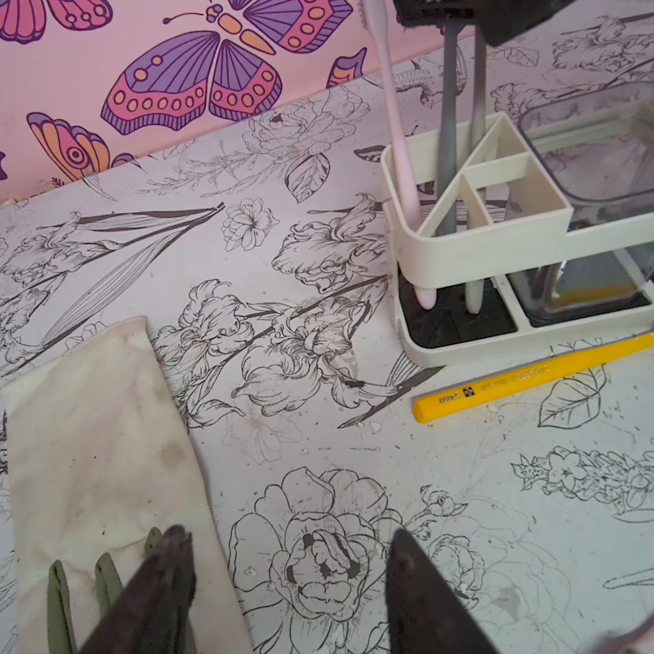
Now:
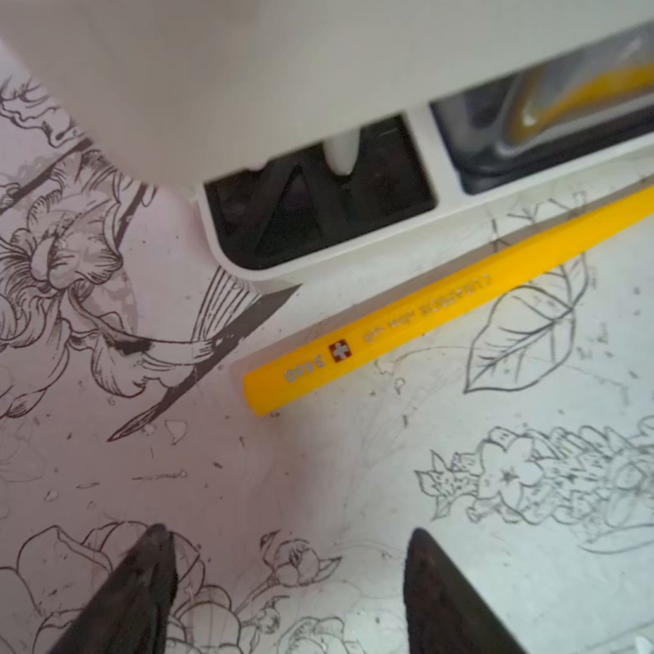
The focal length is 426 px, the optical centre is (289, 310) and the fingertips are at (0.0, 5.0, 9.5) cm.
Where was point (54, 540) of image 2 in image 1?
[303, 474]
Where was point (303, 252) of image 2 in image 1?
[451, 343]
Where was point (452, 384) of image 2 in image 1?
[531, 421]
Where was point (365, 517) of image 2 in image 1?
[481, 484]
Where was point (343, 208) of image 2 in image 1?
[471, 329]
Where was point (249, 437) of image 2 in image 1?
[415, 435]
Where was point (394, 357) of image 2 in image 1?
[497, 404]
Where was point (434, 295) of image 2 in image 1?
[519, 372]
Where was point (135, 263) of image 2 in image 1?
[358, 347]
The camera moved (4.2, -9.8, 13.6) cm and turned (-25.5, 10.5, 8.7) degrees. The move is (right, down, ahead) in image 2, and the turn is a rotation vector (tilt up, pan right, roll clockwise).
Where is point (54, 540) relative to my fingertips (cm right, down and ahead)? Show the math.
Same point in image 1: (303, 474)
Lens distortion: small
With the camera's turn undone = (303, 474) rotated by (25.5, -10.5, -8.7) degrees = (234, 280)
Shift in y = 280 - 540 = -260 px
Pixels from centre = 280 - 310 = -30 px
Depth = (focal length × move down - pixels from centre × move ahead) / shift = (426 × (-9.8) - (-30) × 13.6) / (-260) = (-4174.8 - (-408)) / (-260) = -3766.8 / (-260) = 14.5 cm
Right of the camera ≈ -8.0 cm
Down from the camera ≈ 7.4 cm
Offset = (right, down, depth) - fingertips = (-8.0, 7.4, 14.5) - (0.0, 5.0, 9.5) = (-8.0, 2.4, 5.0) cm
Would closing now pinch that exact spot? no
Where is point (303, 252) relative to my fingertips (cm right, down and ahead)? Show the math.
Same point in image 1: (451, 343)
Lens distortion: small
With the camera's turn undone = (451, 343) rotated by (25.5, -10.5, -8.7) degrees = (363, 129)
Shift in y = 129 - 252 = -123 px
Pixels from centre = 129 - 310 = -181 px
Depth = (focal length × move down - pixels from centre × move ahead) / shift = (426 × (-9.8) - (-181) × 13.6) / (-123) = (-4174.8 - (-2461.6)) / (-123) = -1713.2 / (-123) = 13.9 cm
Right of the camera = (x - centre x) × depth / focal length = (303 - 289) × 13.9 / 426 = 0.5 cm
Down from the camera = (y - centre y) × depth / focal length = (252 - 310) × 13.9 / 426 = -1.9 cm
Offset = (right, down, depth) - fingertips = (0.5, -1.9, 13.9) - (0.0, 5.0, 9.5) = (0.5, -6.9, 4.4) cm
Would closing now pinch that exact spot? no
